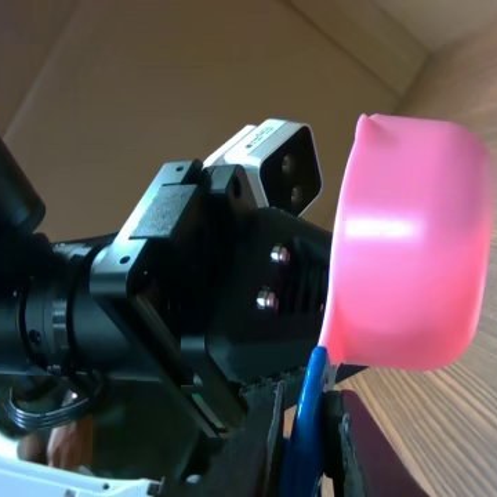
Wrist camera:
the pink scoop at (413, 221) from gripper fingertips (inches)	2
